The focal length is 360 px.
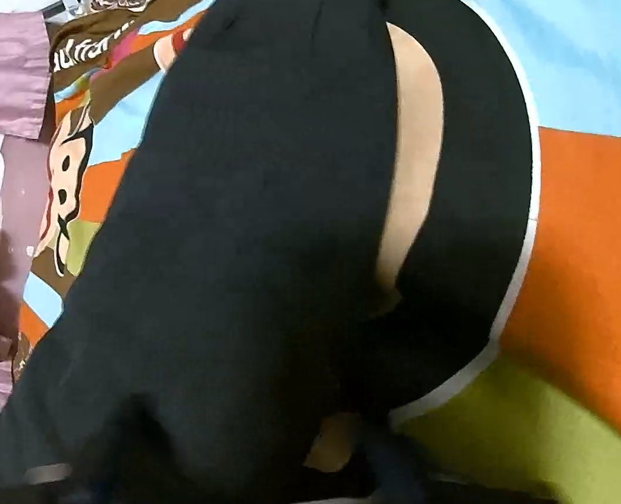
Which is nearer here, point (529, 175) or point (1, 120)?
point (529, 175)

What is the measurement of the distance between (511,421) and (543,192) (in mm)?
65

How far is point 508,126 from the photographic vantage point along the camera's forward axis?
102 mm

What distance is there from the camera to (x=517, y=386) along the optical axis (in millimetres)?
83

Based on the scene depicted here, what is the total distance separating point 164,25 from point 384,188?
0.413 meters

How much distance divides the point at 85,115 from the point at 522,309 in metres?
0.725

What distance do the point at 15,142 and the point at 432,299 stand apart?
1.043 metres

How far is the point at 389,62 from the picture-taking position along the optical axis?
128 millimetres

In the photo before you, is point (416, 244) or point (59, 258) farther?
point (59, 258)

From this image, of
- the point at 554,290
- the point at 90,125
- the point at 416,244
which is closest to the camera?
the point at 554,290

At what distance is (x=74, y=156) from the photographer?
1.769ft

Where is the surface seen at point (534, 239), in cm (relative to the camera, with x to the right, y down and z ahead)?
(6.6, -0.6, 9.1)

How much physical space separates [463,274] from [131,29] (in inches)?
21.84

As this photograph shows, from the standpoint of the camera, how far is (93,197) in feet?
1.406

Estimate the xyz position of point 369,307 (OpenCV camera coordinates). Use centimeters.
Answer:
(1.9, 1.7, 11.2)

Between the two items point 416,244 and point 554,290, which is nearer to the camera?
point 554,290

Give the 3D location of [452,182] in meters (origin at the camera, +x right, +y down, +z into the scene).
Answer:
(0.046, -0.023, 0.108)

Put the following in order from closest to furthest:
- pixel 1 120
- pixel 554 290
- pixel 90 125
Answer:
pixel 554 290 → pixel 90 125 → pixel 1 120

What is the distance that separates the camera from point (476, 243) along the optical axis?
10.0 centimetres

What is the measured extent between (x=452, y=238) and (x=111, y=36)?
689mm

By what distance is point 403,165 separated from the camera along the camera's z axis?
0.386 ft

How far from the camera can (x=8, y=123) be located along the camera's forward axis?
633 mm

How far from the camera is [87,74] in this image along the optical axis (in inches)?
21.51
